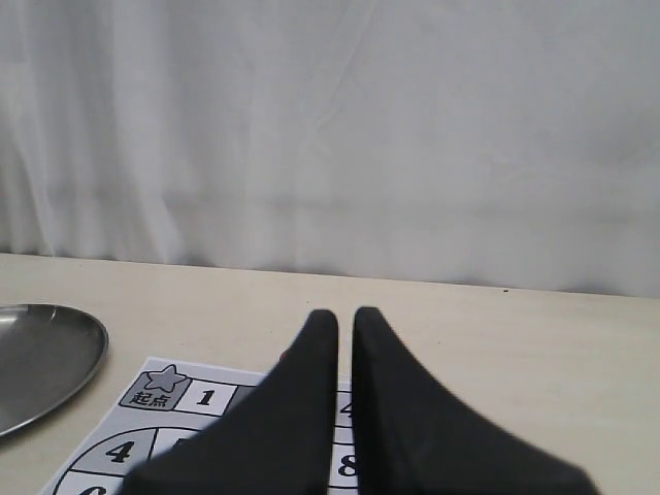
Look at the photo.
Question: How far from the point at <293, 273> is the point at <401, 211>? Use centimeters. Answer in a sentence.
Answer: In the real scene, the point at <401, 211> and the point at <293, 273> are separated by 18.6 centimeters, point to point.

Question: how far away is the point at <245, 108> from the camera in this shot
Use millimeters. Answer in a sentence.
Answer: In this image, the depth of the point at <245, 108> is roughly 691 millimeters.

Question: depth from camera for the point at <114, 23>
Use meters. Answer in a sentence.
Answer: The camera sees the point at <114, 23> at a depth of 0.671 meters.

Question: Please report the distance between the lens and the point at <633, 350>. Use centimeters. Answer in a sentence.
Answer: Along the camera's viewing axis, the point at <633, 350> is 57.3 centimeters out.

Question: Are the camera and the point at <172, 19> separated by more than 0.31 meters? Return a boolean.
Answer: True

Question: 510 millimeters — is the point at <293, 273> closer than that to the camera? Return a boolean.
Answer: False

